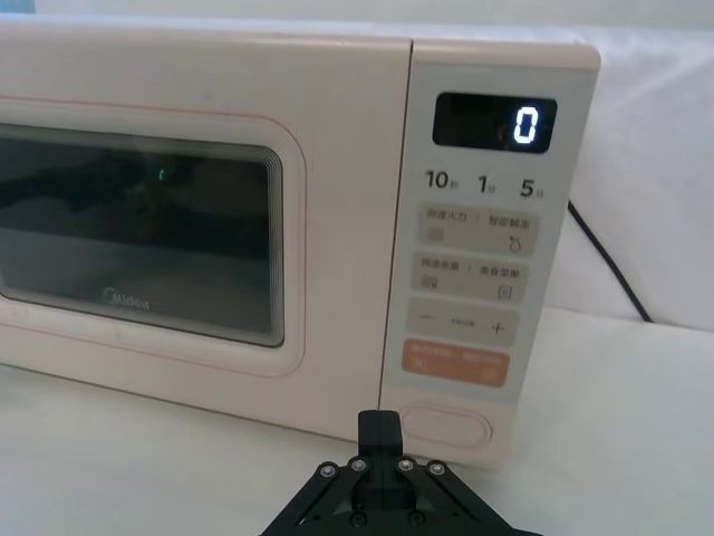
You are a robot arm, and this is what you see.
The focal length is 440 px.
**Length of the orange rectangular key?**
5.9 cm

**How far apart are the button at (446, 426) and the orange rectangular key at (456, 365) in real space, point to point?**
4.4 cm

